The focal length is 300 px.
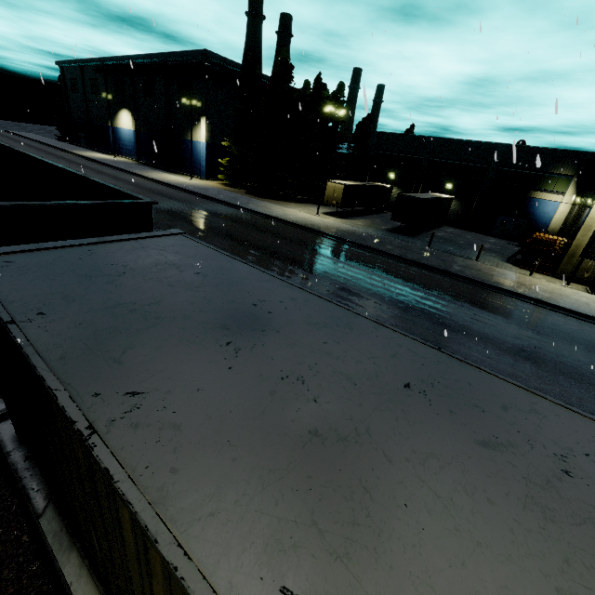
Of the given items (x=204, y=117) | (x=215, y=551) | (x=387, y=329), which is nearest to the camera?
(x=215, y=551)

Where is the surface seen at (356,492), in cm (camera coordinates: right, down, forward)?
(28, 93, 142)

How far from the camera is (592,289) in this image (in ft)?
66.7

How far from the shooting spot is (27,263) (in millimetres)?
3043

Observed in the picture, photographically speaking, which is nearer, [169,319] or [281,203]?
[169,319]

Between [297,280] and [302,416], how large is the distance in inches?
531

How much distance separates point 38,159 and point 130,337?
941cm

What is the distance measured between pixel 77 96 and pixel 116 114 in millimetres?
17165

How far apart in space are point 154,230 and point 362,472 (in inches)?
782

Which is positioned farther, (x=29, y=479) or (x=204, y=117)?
(x=204, y=117)

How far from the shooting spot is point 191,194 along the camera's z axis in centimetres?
3306

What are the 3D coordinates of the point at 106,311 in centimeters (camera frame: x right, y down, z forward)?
(-159, 12, 247)

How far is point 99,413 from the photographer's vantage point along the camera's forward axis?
1603 millimetres

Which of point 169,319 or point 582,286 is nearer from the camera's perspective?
point 169,319

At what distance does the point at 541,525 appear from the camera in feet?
4.62

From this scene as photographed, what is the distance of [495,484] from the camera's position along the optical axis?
157 cm

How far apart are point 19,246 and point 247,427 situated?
3511 millimetres

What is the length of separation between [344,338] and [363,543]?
1554 mm

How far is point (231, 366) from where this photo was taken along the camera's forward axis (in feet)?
6.86

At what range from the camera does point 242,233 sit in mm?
21594

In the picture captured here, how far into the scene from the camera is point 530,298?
56.9 feet

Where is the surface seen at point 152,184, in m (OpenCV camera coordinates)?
(-17.28, -13.50, 35.56)

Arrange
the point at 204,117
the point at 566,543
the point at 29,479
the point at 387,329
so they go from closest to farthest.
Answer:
1. the point at 566,543
2. the point at 387,329
3. the point at 29,479
4. the point at 204,117
